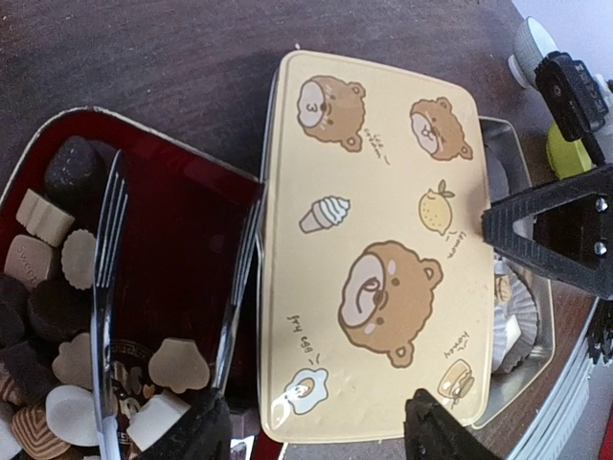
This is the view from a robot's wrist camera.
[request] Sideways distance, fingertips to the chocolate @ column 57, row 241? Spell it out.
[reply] Left eleven centimetres.
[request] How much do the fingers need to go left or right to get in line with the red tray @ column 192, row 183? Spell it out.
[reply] Left six centimetres.
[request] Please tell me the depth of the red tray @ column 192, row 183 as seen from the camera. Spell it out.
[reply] Fifteen centimetres.
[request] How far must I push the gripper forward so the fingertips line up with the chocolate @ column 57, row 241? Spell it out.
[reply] Four centimetres.
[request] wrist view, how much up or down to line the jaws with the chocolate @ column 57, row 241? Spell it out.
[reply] Up four centimetres.
